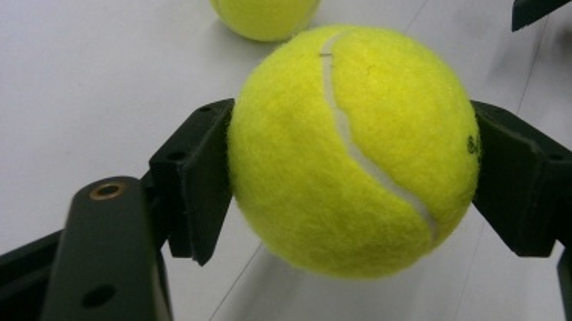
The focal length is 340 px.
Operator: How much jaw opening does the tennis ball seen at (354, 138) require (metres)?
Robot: About 0.066 metres.
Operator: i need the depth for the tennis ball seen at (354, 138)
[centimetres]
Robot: It's 7.3 centimetres away.
